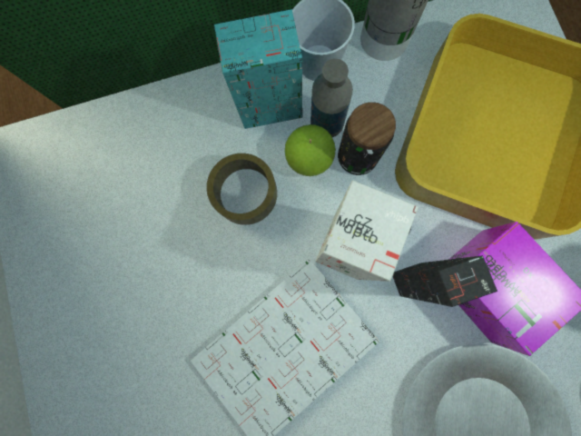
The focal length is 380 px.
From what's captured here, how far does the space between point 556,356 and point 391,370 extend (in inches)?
8.87

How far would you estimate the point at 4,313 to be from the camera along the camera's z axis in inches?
21.17

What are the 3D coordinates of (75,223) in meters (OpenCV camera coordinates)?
(-0.322, 0.009, 0.567)

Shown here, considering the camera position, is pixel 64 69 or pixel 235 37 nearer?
pixel 235 37

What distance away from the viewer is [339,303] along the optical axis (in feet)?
1.722

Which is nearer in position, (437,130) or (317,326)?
(317,326)

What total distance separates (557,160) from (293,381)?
19.52 inches

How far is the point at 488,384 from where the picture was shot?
50.9 centimetres

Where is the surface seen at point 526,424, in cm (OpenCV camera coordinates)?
(31.3, 27.3, 50.0)

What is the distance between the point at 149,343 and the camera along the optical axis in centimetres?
53.7

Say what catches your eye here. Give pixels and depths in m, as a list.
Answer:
- jar [366, 137]: 0.443 m
- box [446, 281]: 0.349 m
- cup [322, 33]: 0.570 m

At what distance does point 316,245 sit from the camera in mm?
550

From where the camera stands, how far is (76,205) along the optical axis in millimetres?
572

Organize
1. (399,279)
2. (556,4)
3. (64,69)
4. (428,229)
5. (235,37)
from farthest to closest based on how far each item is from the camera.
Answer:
(556,4)
(64,69)
(428,229)
(399,279)
(235,37)

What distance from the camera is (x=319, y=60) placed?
1.683 ft

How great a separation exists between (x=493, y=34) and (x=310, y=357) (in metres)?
0.532

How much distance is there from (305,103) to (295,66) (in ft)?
0.490

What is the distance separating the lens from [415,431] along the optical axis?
0.496m
